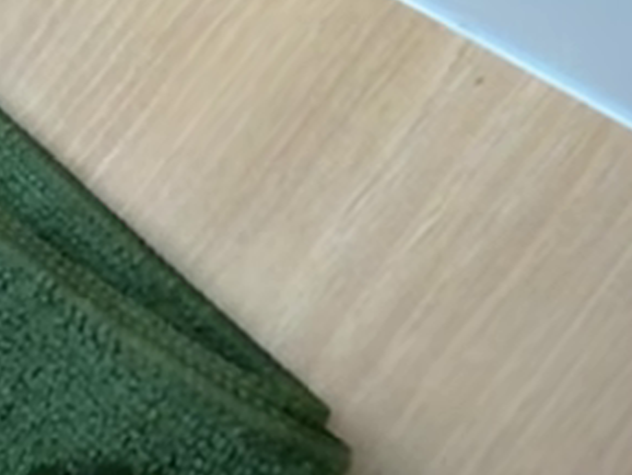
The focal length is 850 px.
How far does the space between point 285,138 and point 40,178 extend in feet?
0.150

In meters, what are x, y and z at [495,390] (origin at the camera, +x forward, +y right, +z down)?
(0.138, 0.028, 0.024)

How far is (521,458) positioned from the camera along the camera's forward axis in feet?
0.441

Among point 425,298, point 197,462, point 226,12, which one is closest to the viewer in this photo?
point 197,462

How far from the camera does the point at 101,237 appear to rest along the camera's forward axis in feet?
0.483

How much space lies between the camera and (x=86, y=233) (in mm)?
147

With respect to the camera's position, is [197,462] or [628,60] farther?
[628,60]

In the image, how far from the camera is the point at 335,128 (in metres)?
0.158

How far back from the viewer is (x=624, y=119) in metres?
0.153

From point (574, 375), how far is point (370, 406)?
0.031 m

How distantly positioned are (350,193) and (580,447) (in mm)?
55

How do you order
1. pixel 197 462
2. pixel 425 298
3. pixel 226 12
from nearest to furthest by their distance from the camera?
pixel 197 462, pixel 425 298, pixel 226 12

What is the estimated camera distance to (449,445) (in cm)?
13.6

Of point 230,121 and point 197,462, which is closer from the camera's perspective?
point 197,462

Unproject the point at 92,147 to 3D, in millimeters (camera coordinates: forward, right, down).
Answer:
(162, -44, -18)

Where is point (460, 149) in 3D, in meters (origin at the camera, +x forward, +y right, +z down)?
(0.155, 0.024, -0.015)

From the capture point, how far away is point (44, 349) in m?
0.134

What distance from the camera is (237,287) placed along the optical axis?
14.9 centimetres

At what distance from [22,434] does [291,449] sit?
4.3cm

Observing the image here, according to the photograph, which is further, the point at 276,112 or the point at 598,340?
the point at 276,112

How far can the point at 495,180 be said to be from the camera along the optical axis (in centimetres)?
15.2

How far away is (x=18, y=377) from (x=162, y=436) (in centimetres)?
2.7

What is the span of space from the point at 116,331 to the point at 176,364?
0.038 feet
